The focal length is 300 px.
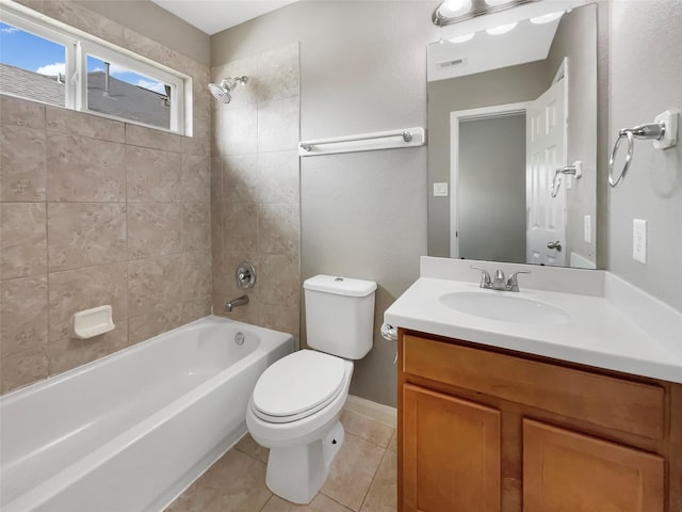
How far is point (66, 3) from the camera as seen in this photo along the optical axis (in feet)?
4.85

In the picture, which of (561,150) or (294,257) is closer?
(561,150)

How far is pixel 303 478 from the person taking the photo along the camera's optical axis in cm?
128

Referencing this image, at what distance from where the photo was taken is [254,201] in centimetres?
205

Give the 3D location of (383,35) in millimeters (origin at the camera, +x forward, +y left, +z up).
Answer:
(1593, -220, 1151)

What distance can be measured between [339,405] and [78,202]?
5.34 feet

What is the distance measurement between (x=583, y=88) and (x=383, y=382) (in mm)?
1655

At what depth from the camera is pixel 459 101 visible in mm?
1452

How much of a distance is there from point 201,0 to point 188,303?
1896 mm

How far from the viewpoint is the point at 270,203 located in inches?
78.5

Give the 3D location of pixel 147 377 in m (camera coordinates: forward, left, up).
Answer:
(1.83, 1.16, -0.73)

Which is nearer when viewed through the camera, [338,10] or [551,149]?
[551,149]

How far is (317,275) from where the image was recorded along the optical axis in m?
1.84

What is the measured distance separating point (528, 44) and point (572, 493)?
64.2 inches

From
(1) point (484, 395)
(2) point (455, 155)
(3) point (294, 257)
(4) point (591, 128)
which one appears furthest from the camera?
(3) point (294, 257)

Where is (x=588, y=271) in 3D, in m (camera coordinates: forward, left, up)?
(1.23, -1.00, -0.06)

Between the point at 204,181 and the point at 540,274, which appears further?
the point at 204,181

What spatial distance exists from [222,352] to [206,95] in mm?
1816

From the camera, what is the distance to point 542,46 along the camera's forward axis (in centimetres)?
129

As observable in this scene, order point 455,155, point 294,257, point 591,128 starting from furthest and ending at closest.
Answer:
point 294,257, point 455,155, point 591,128

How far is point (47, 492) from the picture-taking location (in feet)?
2.93

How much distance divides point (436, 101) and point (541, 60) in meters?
0.44

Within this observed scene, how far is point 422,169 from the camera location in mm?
1545
